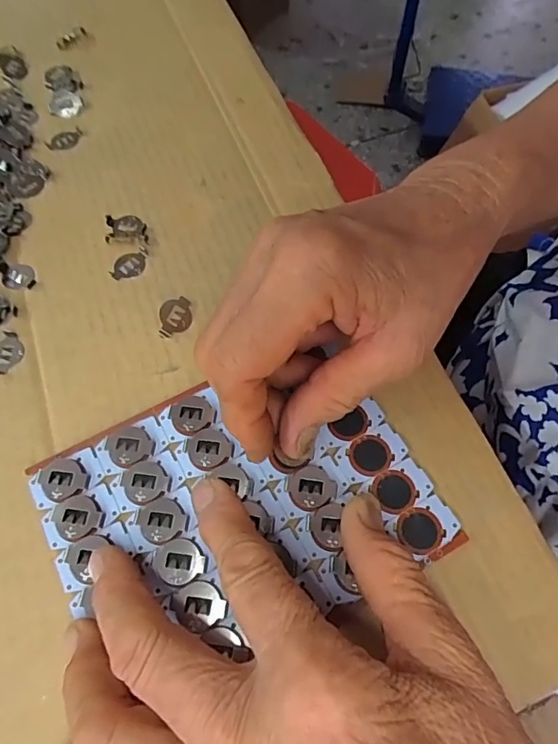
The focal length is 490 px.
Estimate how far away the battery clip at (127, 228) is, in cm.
27.0
